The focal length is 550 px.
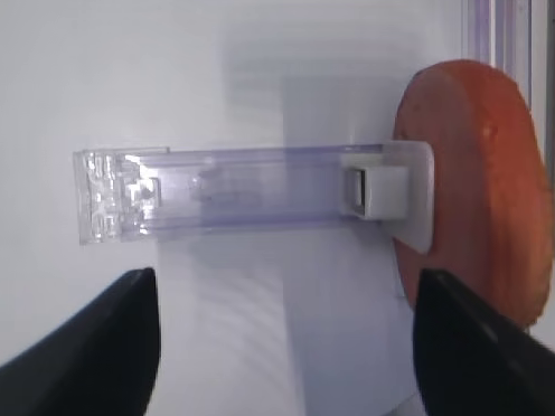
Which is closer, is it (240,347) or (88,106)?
(88,106)

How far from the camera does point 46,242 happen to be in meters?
0.23

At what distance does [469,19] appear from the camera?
23.1cm

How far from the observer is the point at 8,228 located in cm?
22.7

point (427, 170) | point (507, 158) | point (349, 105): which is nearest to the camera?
point (507, 158)

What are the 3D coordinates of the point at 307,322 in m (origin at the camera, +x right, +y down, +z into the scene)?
(0.013, 0.050, 0.245)

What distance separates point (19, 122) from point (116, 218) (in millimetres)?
54

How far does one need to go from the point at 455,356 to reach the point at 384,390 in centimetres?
16.8

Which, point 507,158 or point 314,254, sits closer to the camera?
point 507,158

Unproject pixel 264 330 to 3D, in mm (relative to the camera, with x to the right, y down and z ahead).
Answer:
(-6, 53, 244)

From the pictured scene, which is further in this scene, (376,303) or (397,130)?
(376,303)

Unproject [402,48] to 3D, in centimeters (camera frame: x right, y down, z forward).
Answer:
(5.3, -6.8, 23.0)

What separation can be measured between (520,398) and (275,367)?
0.598 feet

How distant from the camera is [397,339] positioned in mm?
250

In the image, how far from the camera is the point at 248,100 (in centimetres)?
22.7

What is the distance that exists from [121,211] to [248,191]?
0.175 feet

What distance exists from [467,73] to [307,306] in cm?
12.6

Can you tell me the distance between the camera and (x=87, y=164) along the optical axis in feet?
0.74

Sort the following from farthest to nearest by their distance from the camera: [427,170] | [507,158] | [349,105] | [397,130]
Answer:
[349,105]
[397,130]
[427,170]
[507,158]

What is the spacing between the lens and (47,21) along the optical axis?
215 mm

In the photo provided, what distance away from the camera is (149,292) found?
0.11 metres

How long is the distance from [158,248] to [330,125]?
0.294ft

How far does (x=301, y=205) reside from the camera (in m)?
0.24
